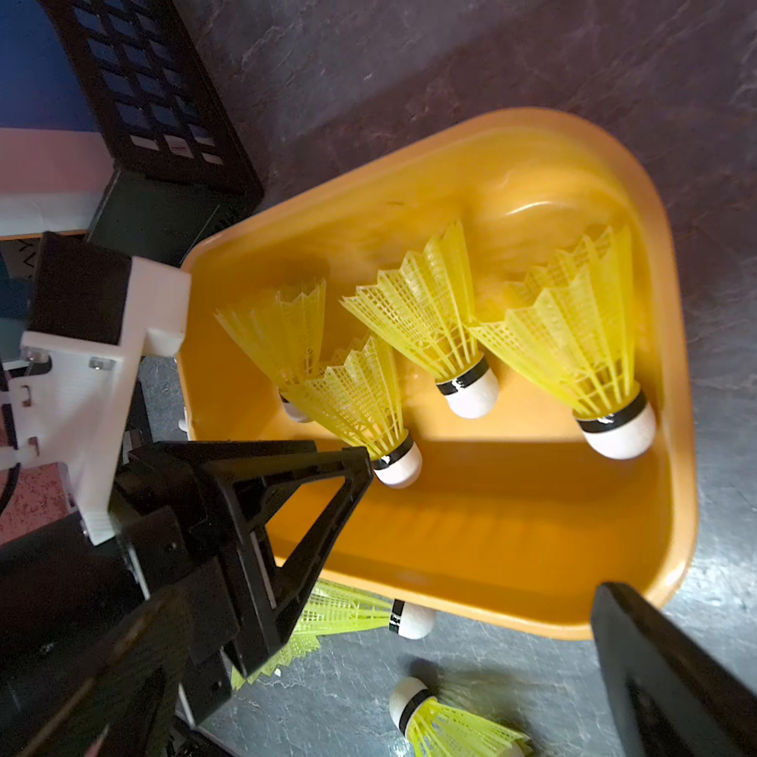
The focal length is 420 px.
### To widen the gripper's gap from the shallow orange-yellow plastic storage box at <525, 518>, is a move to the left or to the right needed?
Left.

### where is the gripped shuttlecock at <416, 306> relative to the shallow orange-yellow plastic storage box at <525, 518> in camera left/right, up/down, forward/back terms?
5.5 centimeters left, 9.1 centimeters up and 3.1 centimeters back.

